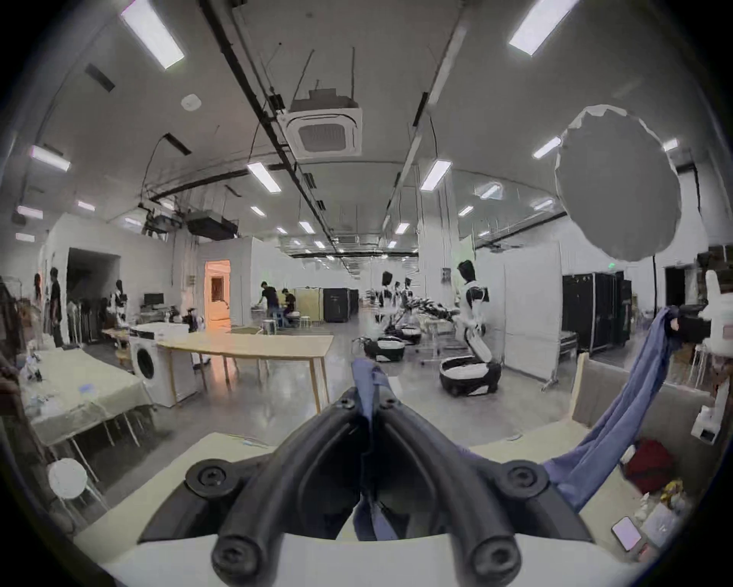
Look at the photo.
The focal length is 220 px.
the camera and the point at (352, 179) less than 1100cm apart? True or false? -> true
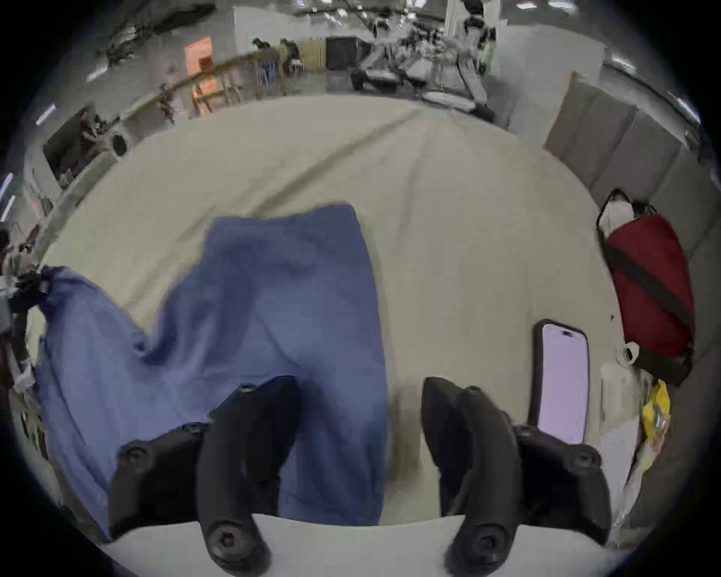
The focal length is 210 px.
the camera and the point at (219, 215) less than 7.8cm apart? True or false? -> false
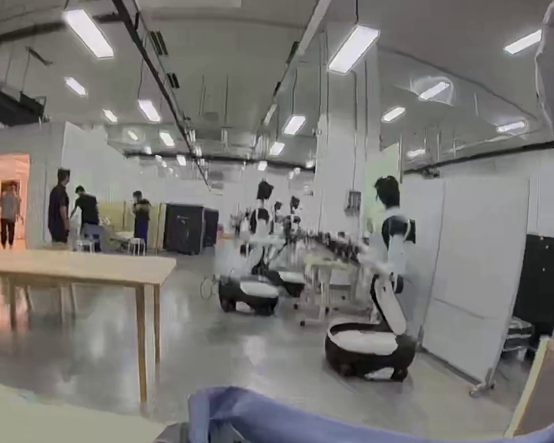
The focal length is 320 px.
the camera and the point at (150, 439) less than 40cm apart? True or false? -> false
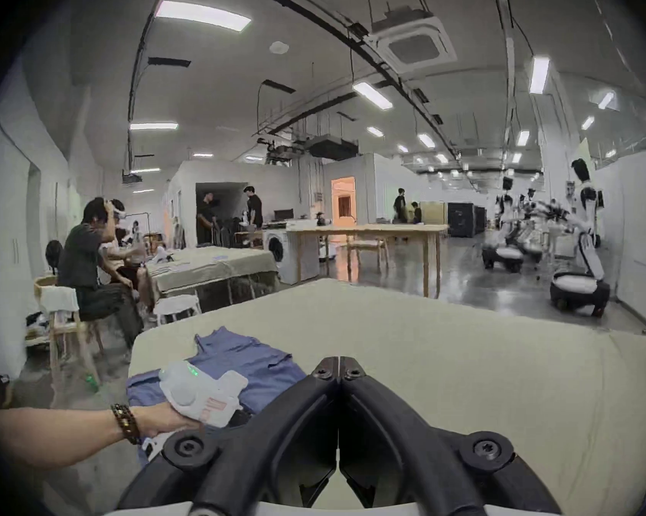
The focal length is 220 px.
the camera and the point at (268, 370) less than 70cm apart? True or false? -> true
